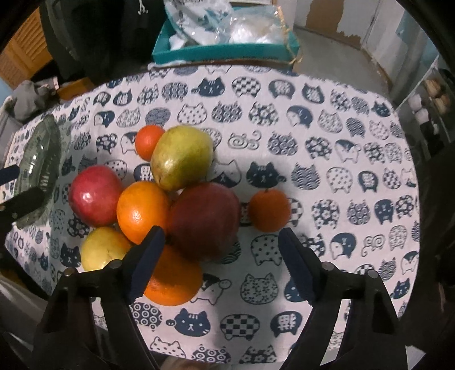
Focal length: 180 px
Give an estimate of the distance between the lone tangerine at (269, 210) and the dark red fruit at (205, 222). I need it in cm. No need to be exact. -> 6
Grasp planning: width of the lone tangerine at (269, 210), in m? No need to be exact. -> 0.04
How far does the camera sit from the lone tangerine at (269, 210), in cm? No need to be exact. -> 16
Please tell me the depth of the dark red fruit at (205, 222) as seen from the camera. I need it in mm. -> 133
